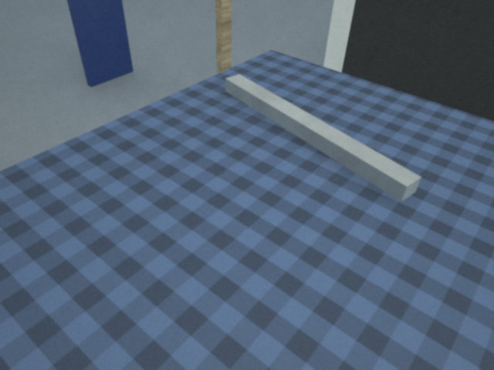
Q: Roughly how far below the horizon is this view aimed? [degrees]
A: 39 deg
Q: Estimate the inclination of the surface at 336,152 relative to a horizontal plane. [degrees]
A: 90 deg
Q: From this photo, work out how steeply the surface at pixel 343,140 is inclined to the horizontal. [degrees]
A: 0 deg
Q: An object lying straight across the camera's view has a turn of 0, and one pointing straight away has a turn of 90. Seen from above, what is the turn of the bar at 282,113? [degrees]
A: 51 deg
